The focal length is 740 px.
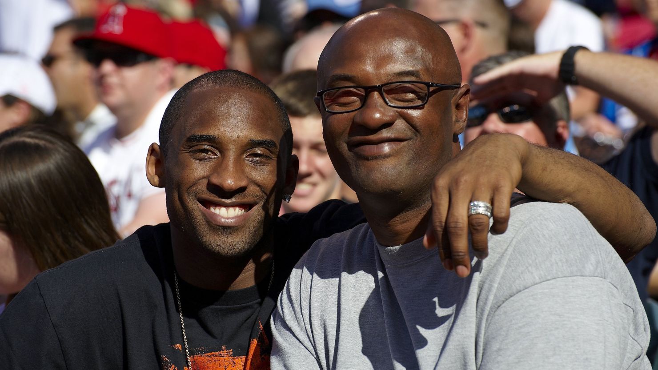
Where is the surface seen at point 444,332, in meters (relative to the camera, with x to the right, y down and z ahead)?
(0.30, 0.38, 1.92)

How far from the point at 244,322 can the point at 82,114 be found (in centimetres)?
483

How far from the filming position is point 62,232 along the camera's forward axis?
3.29 meters

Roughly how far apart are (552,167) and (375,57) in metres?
0.58

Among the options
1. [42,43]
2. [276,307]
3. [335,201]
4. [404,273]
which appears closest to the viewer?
[404,273]

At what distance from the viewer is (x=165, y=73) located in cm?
543

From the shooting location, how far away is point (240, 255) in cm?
258

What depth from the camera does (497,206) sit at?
5.36 feet

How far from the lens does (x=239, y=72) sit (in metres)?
2.82

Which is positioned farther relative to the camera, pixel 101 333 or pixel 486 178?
pixel 101 333

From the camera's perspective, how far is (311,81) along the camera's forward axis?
4270 mm

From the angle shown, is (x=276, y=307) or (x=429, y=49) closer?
(x=429, y=49)

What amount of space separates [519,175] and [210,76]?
1404mm

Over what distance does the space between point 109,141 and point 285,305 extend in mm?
3516

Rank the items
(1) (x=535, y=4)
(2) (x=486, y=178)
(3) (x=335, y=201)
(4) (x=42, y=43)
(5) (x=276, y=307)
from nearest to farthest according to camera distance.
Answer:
(2) (x=486, y=178), (5) (x=276, y=307), (3) (x=335, y=201), (1) (x=535, y=4), (4) (x=42, y=43)

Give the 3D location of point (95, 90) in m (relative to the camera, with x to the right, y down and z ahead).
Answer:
(-2.17, -0.88, 6.86)

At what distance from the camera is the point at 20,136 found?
3.40 m

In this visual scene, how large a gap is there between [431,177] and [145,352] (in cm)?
119

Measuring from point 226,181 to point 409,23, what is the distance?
0.81 meters

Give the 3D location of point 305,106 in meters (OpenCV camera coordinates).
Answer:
(-0.13, -0.44, 4.13)

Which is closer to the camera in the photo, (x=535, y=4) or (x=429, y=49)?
(x=429, y=49)

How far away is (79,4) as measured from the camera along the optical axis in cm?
864

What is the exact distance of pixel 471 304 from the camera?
6.07 ft
